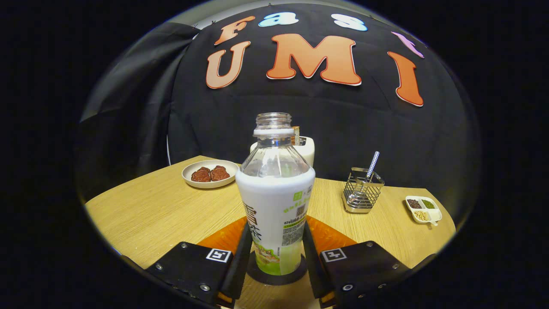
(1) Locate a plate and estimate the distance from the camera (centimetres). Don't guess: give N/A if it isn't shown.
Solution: (209,174), 36.3 centimeters
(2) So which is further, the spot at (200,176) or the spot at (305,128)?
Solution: The spot at (305,128).
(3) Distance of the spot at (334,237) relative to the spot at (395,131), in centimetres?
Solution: 46.9 centimeters.
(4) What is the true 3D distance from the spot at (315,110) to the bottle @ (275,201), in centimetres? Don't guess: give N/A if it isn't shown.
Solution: 42.0 centimeters.
